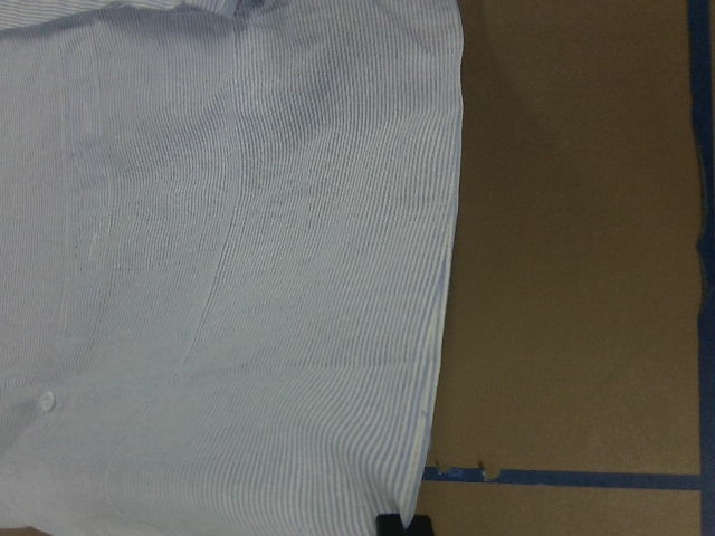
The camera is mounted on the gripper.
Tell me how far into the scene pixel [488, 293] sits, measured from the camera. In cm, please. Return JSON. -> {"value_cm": 31.7}
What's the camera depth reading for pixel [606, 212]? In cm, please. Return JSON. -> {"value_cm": 29.0}
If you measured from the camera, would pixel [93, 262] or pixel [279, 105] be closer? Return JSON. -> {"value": "pixel [279, 105]"}
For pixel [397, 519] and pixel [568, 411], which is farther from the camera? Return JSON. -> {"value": "pixel [568, 411]"}
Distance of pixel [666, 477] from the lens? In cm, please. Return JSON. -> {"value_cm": 30.5}
